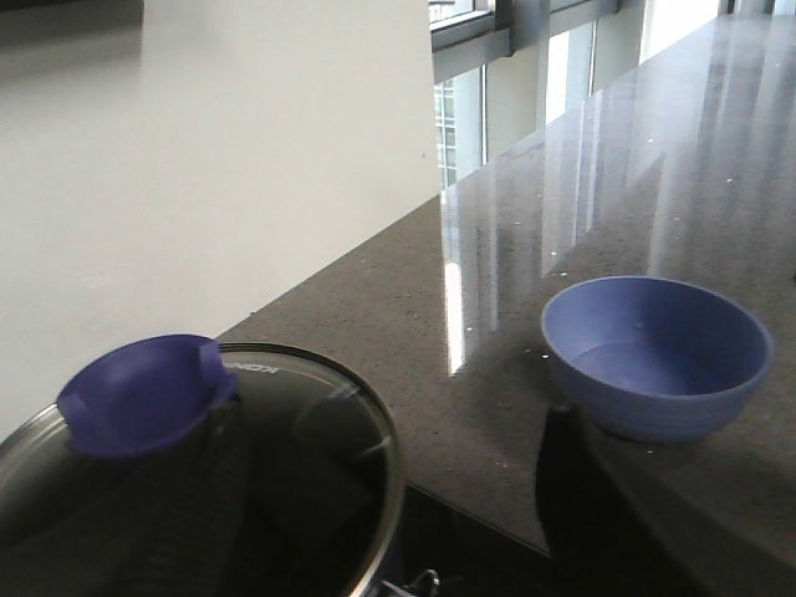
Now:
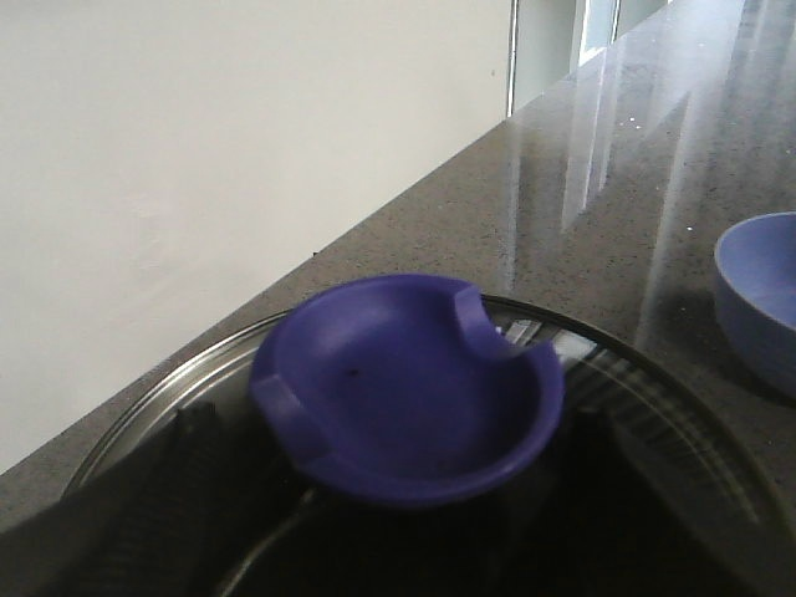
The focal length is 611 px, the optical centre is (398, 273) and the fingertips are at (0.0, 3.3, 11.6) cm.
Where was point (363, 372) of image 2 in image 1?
[139, 395]
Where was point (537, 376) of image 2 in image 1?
[219, 391]
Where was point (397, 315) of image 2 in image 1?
[163, 360]
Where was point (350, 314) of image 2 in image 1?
[132, 360]
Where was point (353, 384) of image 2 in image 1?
[131, 401]
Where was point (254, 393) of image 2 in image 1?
[62, 405]
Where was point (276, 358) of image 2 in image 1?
[77, 385]
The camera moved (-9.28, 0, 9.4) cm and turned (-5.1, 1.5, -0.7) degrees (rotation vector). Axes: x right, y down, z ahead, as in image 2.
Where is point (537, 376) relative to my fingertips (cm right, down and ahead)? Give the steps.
Same point in image 1: (219, 391)
Lens distortion: small
Without the rotation = (219, 391) rotated by (5.1, -1.5, 0.7) degrees = (203, 334)
Disparity in x = 203 − 537 = -334 px
Pixels from centre = 203 − 398 = -195 px
Depth = (focal length × move right − pixels from centre × move ahead) ÷ disparity = (611 × (-9.28) − (-195) × 9.4) ÷ (-334) = (-5670.08 − (-1833)) ÷ (-334) = -3837.08 ÷ (-334) = 11.5 cm
Right of the camera = (x − centre x) × depth ÷ focal length = (537 − 398) × 11.5 ÷ 611 = 2.6 cm
Down from the camera = (y − centre y) × depth ÷ focal length = (376 − 273) × 11.5 ÷ 611 = 1.9 cm
From the fingertips = (right, down, depth) − fingertips = (2.6, 1.9, 11.5) − (0.0, 3.3, 11.6) = (2.6, -1.4, -0.1) cm
Between the fingers? maybe
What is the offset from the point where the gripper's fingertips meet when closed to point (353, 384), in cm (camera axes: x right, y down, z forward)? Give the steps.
Same point in image 1: (131, 401)
Lens distortion: small
Without the rotation = (131, 401) rotated by (5.1, -1.5, 0.7) degrees = (115, 343)
Disparity in x = 115 − 353 = -238 px
Pixels from centre = 115 − 398 = -283 px
Depth = (focal length × move right − pixels from centre × move ahead) ÷ disparity = (611 × (-9.28) − (-283) × 9.4) ÷ (-238) = (-5670.08 − (-2660.2)) ÷ (-238) = -3009.88 ÷ (-238) = 12.6 cm
Right of the camera = (x − centre x) × depth ÷ focal length = (353 − 398) × 12.6 ÷ 611 = -0.9 cm
Down from the camera = (y − centre y) × depth ÷ focal length = (384 − 273) × 12.6 ÷ 611 = 2.3 cm
From the fingertips = (right, down, depth) − fingertips = (-0.9, 2.3, 12.6) − (0.0, 3.3, 11.6) = (-0.9, -1.0, 1.0) cm
Between the fingers? maybe
